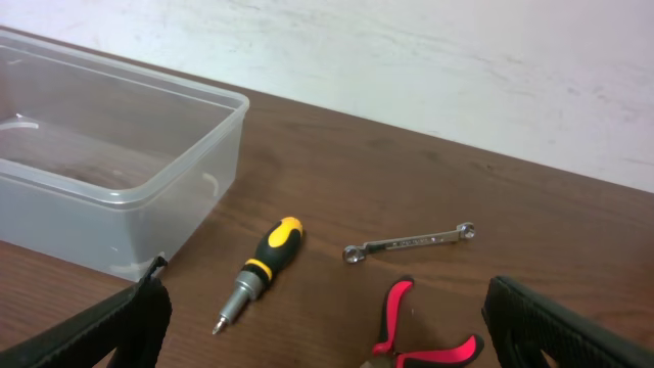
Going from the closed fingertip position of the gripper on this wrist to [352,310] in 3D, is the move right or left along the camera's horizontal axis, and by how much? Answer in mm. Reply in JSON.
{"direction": "right", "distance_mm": 23}

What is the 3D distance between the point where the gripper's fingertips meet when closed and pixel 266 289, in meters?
0.192

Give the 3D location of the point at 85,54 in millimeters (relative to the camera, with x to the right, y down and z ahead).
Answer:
(-246, -132, 338)

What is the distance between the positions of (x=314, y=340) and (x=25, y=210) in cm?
21.9

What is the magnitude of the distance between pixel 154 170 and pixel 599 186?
2.222ft

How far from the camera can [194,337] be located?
0.230 m

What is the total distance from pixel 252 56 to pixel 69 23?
0.349 metres

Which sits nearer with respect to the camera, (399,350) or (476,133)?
(399,350)

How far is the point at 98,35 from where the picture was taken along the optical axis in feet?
1.937

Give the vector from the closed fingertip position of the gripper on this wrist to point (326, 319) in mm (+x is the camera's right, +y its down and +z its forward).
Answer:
(2, 73, 166)

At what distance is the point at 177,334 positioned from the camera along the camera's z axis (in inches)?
9.03

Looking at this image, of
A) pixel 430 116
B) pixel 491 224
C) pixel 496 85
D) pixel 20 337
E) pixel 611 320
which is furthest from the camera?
pixel 430 116

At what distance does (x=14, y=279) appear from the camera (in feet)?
0.787

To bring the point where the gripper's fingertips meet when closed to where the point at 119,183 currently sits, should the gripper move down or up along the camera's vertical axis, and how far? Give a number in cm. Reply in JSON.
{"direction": "up", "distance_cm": 3.4}

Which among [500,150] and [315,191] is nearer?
[315,191]

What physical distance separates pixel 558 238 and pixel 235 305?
0.393m

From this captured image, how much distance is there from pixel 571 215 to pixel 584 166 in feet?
0.518

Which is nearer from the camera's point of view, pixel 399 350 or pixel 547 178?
pixel 399 350

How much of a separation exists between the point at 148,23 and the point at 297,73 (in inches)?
10.60

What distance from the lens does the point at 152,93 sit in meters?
0.330

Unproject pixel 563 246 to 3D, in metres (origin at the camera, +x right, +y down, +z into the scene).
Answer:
(0.289, 0.078, 0.396)

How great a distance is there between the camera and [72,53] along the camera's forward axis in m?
0.337

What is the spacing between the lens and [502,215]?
42.9 cm

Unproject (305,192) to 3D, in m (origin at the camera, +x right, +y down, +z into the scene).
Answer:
(-0.022, 0.012, 0.391)

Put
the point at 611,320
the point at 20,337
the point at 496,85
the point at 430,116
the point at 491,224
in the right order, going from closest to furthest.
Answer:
the point at 20,337 < the point at 611,320 < the point at 491,224 < the point at 496,85 < the point at 430,116

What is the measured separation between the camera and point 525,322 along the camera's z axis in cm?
7.7

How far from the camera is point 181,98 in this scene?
0.326 m
